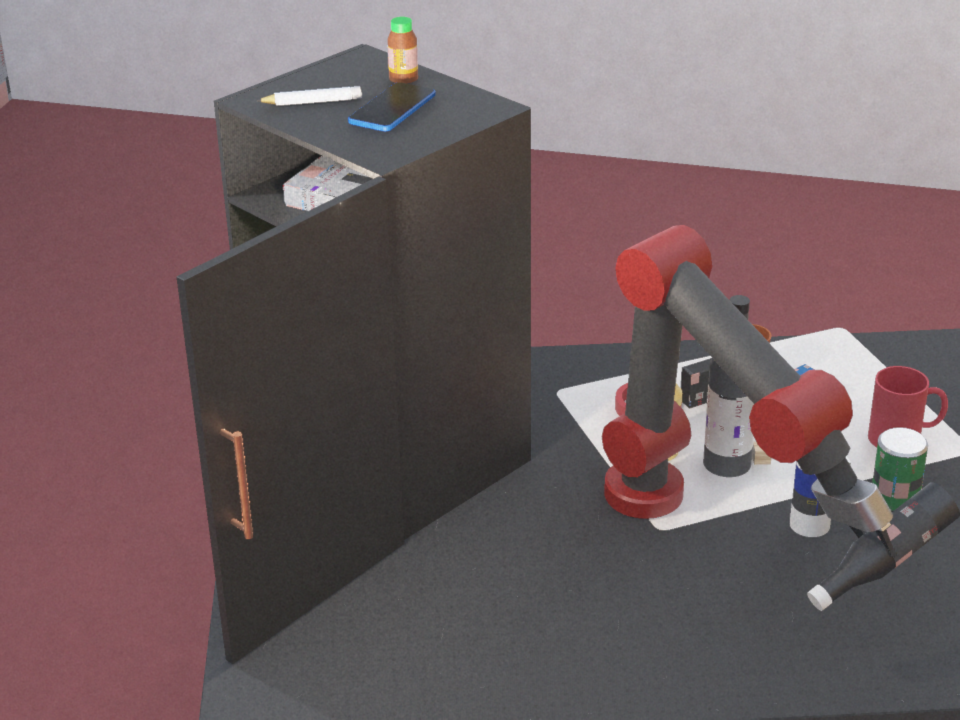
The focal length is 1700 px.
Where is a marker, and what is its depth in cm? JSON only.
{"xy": [313, 96], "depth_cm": 241.0}
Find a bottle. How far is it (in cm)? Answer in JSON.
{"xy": [902, 536], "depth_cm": 227.0}
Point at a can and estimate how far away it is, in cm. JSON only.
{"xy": [899, 465], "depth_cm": 254.2}
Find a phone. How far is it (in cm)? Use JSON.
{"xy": [391, 106], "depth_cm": 238.5}
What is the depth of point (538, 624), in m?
2.392
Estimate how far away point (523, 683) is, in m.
2.293
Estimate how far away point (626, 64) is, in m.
5.084
